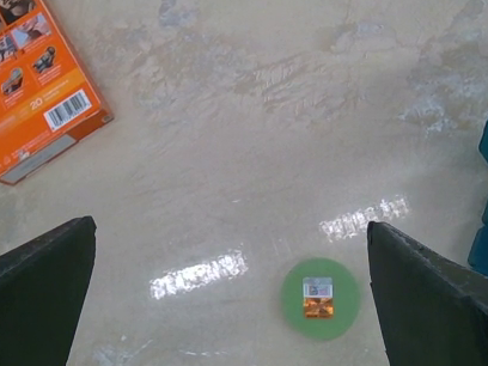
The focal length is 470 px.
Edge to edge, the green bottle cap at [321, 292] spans 50 mm.
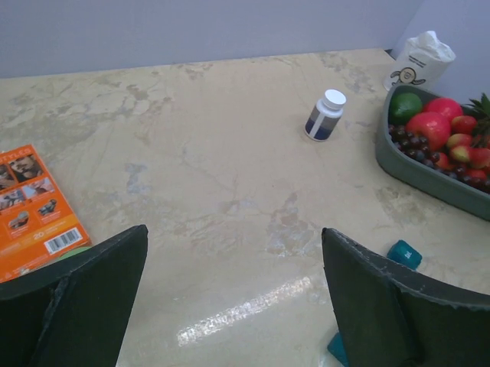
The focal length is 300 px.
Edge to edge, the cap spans 36 mm.
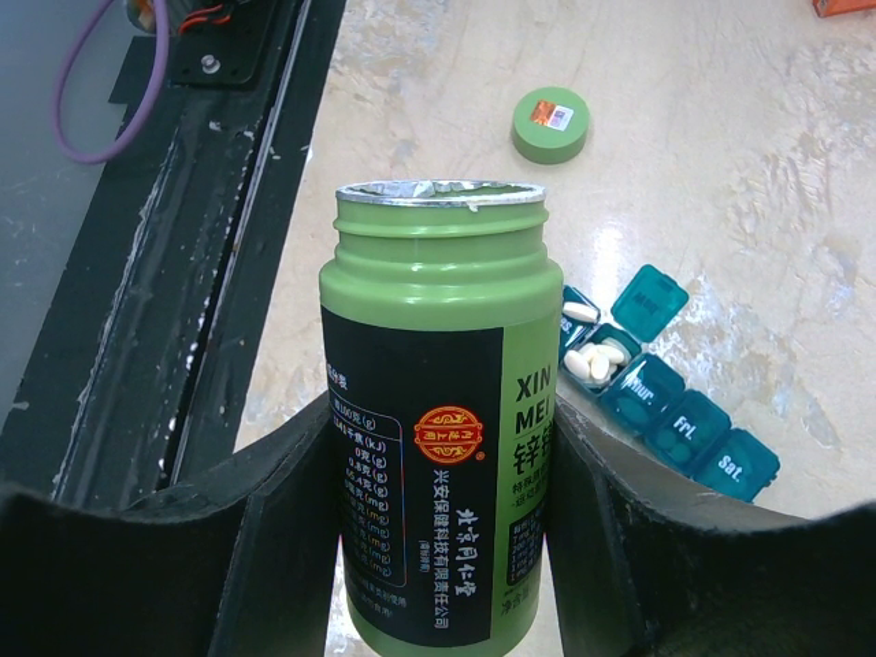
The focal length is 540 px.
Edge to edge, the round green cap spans 47 mm.
